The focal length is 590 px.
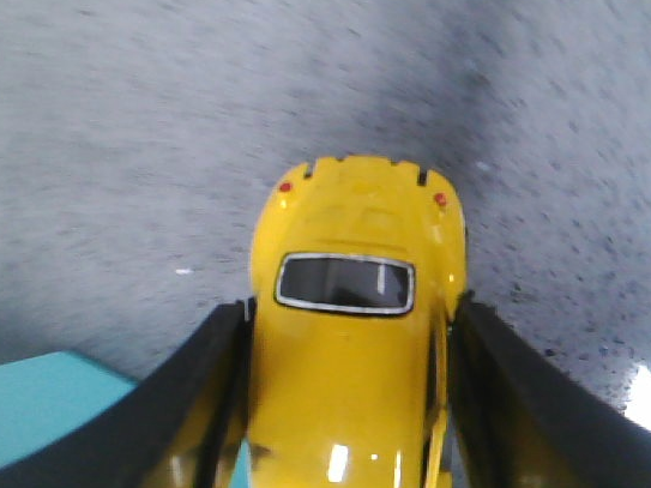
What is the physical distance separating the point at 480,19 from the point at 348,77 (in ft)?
0.177

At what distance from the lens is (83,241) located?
291mm

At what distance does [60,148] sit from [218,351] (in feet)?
0.751

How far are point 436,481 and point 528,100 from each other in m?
0.139

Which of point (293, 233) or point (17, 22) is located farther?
point (17, 22)

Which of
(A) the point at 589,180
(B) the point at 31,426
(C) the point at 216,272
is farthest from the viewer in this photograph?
(C) the point at 216,272

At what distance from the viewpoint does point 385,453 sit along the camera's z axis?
105 millimetres

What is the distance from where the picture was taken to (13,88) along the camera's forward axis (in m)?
0.295

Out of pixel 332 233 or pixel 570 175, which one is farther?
pixel 570 175

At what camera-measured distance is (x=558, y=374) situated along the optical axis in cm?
8.7

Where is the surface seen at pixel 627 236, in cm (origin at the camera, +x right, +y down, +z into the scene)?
(10.3, -0.2, 19.7)

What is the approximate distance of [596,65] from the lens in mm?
193

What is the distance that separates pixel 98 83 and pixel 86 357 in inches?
5.21

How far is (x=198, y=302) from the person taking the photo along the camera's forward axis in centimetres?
27.0

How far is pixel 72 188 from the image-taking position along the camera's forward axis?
0.289 metres

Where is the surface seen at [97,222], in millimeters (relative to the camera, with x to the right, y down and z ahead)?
(-108, -11, 286)

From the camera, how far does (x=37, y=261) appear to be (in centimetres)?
30.4

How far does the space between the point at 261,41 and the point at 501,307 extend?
14.3 centimetres

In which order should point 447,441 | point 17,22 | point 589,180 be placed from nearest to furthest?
point 447,441
point 589,180
point 17,22

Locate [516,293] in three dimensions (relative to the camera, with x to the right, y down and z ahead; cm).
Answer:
(7.0, 1.8, 21.5)

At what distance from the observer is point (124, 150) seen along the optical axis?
0.901 ft

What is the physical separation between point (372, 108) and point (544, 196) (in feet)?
0.238

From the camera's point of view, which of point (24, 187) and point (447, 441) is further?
point (24, 187)
